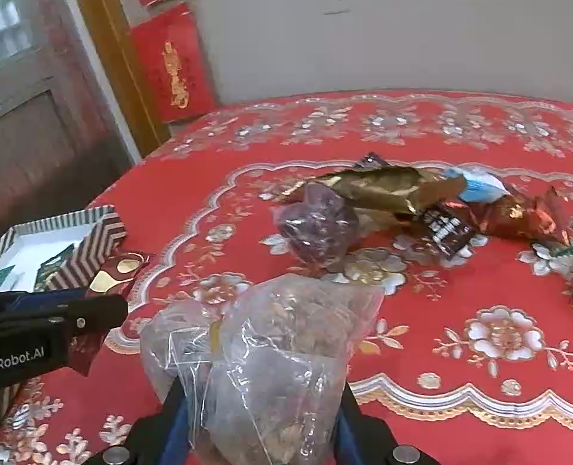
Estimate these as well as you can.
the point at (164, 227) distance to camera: 36.6 cm
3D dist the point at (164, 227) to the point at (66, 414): 21.6 cm
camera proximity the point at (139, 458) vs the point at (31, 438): The point at (139, 458)
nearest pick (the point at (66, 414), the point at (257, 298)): The point at (257, 298)
